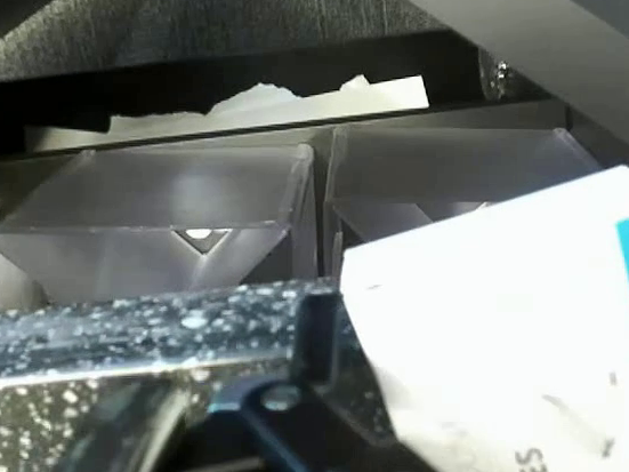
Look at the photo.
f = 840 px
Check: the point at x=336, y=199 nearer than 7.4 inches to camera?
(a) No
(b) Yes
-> a
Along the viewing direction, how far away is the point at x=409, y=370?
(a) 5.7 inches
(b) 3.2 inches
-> a
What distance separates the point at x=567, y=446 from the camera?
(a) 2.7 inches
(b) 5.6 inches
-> b
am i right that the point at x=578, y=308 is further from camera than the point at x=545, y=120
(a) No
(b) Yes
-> a
